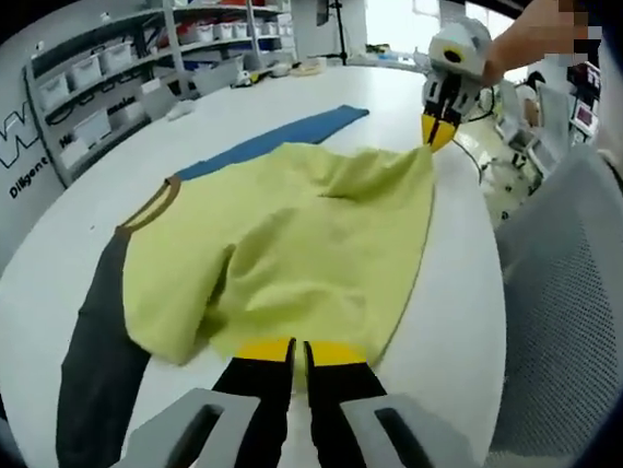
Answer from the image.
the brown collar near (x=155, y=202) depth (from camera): 29.8 centimetres.
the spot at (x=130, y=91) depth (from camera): 165.1 centimetres.
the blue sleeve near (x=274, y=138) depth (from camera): 41.6 centimetres.
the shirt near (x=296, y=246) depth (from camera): 19.5 centimetres.
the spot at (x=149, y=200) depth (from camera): 30.6 centimetres.
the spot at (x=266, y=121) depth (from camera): 50.4 centimetres.
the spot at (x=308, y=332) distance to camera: 15.9 centimetres.
